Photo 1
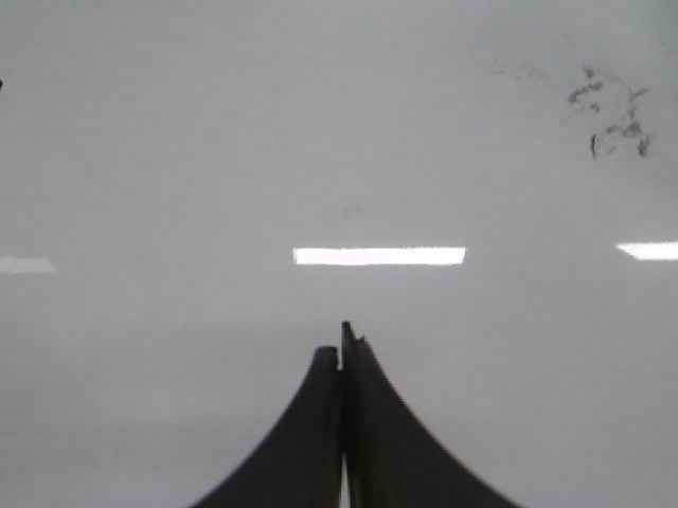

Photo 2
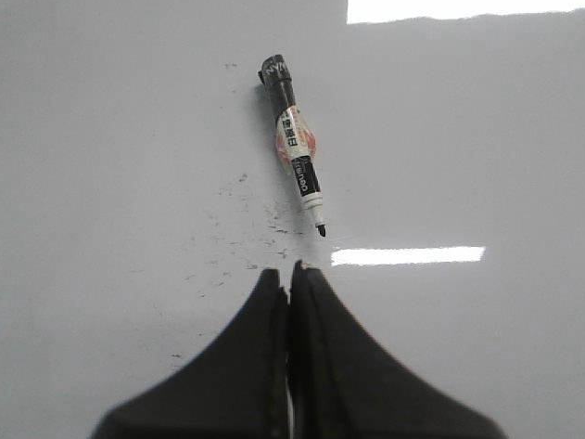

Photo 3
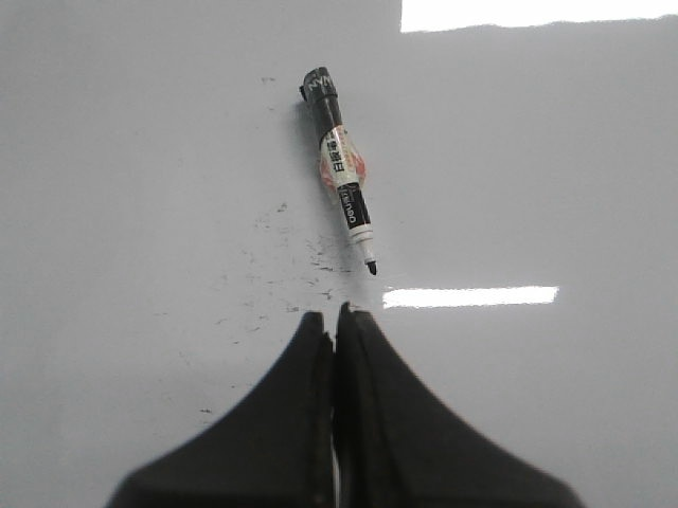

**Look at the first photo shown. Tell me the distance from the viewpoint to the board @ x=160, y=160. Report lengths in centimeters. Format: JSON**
{"estimate_cm": 33.7}

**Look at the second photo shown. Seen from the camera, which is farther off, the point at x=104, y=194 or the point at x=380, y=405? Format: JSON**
{"estimate": "point at x=104, y=194"}

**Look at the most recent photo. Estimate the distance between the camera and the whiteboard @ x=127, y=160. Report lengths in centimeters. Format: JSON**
{"estimate_cm": 35.6}

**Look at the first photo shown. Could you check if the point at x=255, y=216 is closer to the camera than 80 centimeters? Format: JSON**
{"estimate": true}

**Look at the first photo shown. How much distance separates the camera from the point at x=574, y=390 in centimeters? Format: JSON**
{"estimate_cm": 32.1}

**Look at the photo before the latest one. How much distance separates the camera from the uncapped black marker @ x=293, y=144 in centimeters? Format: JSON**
{"estimate_cm": 32.2}

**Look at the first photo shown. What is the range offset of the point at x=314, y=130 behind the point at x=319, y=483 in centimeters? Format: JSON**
{"estimate_cm": 27.0}

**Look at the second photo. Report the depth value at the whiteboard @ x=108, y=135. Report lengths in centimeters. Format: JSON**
{"estimate_cm": 35.4}

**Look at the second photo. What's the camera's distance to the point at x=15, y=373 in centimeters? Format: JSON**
{"estimate_cm": 33.0}

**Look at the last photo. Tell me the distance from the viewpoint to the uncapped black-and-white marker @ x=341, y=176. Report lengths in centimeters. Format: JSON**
{"estimate_cm": 32.3}

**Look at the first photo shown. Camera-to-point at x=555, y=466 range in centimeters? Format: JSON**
{"estimate_cm": 31.8}

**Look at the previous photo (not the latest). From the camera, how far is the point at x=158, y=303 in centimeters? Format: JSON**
{"estimate_cm": 33.4}

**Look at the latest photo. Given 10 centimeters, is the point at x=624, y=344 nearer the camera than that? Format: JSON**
{"estimate": false}

